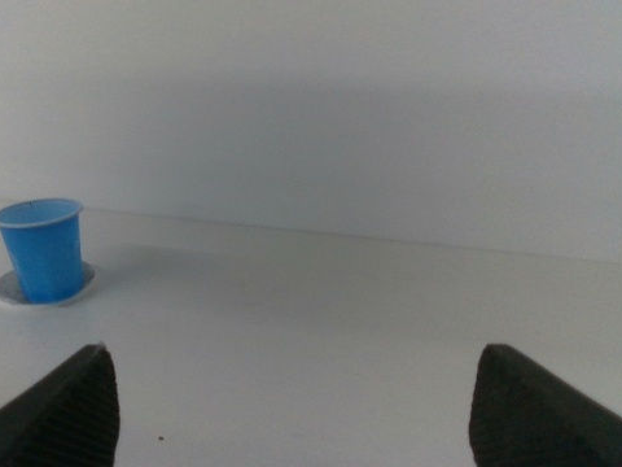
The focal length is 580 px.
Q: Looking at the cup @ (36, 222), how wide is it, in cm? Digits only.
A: 5.8
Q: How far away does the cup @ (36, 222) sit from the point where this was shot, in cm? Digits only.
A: 51.6
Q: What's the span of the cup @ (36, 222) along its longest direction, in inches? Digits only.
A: 3.6
